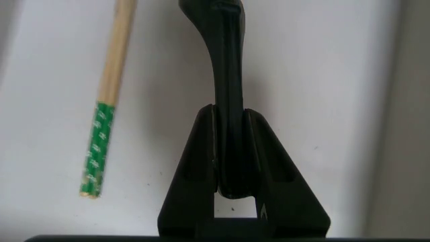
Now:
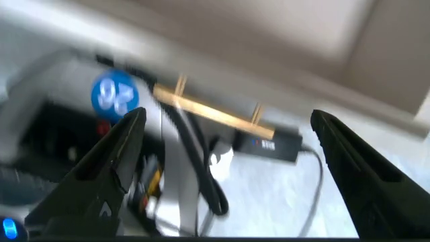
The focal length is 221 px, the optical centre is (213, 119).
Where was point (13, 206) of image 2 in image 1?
out of view
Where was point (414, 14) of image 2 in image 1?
out of view
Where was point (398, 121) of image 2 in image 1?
out of view
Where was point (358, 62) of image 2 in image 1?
out of view
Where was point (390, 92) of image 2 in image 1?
out of view
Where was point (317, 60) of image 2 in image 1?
out of view
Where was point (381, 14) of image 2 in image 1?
out of view
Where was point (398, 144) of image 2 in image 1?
out of view
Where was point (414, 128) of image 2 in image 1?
out of view
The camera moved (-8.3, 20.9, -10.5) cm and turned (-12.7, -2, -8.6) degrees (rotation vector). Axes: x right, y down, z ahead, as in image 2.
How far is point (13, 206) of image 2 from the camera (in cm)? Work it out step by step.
In image 1: out of view, so can't triangulate
Estimated depth ≈ 24.3 cm
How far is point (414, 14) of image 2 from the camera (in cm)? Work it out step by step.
In image 1: out of view, so can't triangulate
Estimated depth ≈ 22.2 cm
